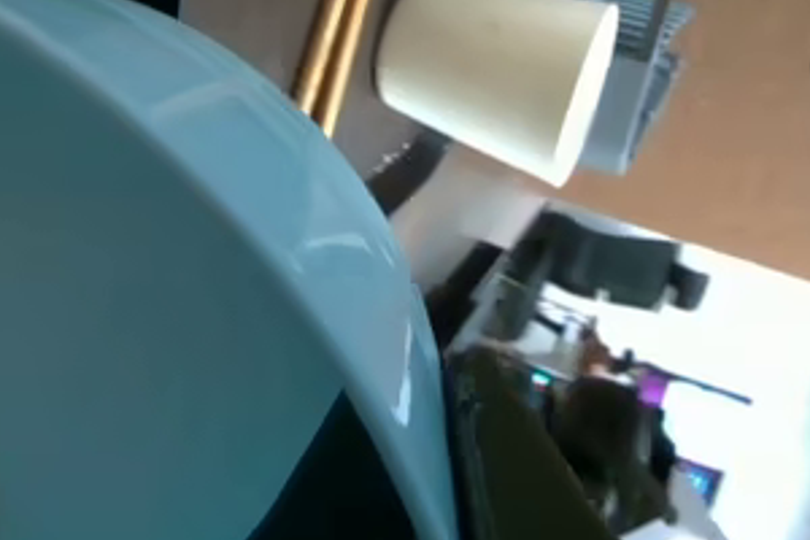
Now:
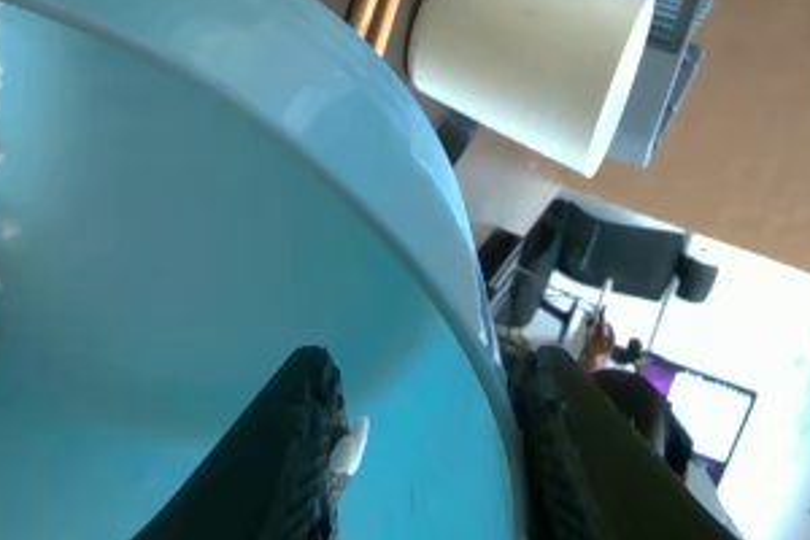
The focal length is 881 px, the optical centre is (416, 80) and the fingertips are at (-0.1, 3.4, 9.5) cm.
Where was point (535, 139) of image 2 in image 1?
[505, 151]
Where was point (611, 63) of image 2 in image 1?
[573, 74]
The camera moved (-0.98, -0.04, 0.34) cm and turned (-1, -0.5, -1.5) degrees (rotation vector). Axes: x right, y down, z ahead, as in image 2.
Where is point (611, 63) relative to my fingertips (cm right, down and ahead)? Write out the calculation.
In image 1: (573, 74)
Lens distortion: small
Without the rotation = (573, 74) rotated by (1, 0.5, 1.5) degrees = (581, 63)
Shift in x = 581 - 611 = -30 px
Pixels from centre = 581 - 416 = 165 px
Depth = (focal length * move right - pixels from centre * move ahead) / shift = (881 * (-0.98) - 165 * 0.34) / (-30) = (-863.38 - 56.1) / (-30) = -919.48 / (-30) = 30.6 cm
Right of the camera = (x - centre x) * depth / focal length = (611 - 416) * 30.6 / 881 = 6.8 cm
Down from the camera = (y - centre y) * depth / focal length = (63 - 80) * 30.6 / 881 = -0.6 cm
From the fingertips = (right, down, depth) - fingertips = (6.8, -0.6, 30.6) - (-0.1, 3.4, 9.5) = (6.9, -4.0, 21.1) cm
Between the fingers? no
